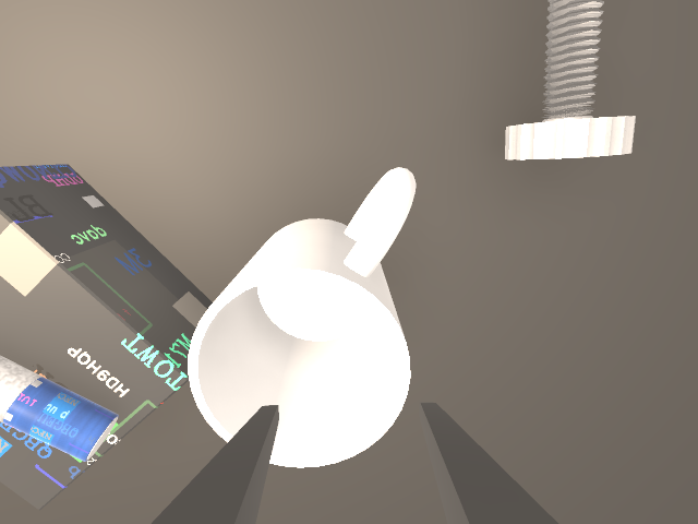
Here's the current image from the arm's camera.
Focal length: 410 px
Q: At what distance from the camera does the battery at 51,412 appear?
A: Approximately 0.145 m.
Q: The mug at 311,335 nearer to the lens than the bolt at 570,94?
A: Nope.
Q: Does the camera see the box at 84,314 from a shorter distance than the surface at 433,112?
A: Yep.
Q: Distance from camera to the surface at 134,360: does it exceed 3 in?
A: Yep.
